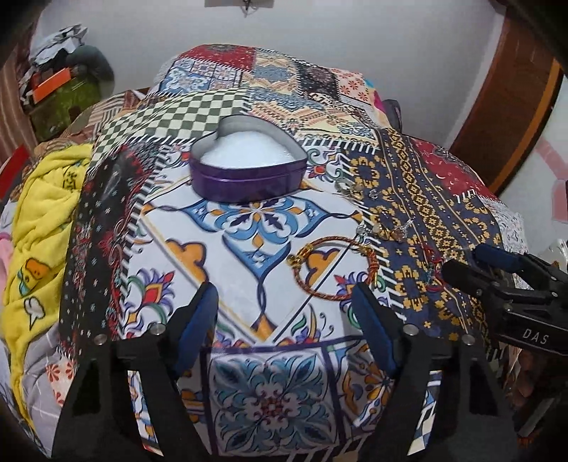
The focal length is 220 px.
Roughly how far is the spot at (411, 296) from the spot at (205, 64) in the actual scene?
The spot at (411, 296) and the spot at (205, 64) sit about 71.0 cm from each other.
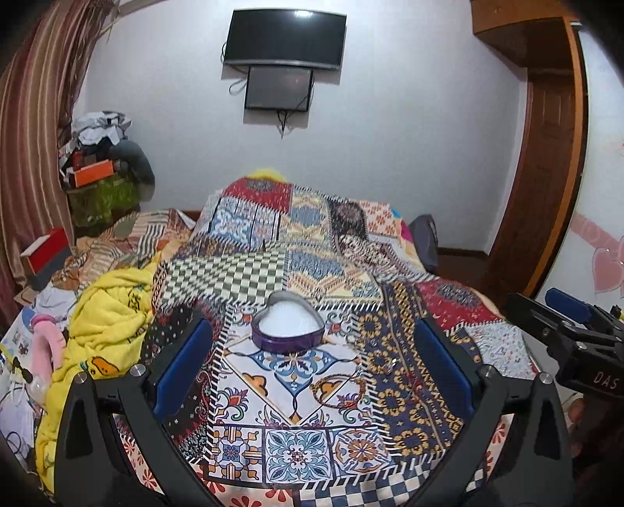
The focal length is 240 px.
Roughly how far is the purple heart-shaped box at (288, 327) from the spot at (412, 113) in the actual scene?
The purple heart-shaped box at (288, 327) and the spot at (412, 113) sit about 166.1 cm from each other.
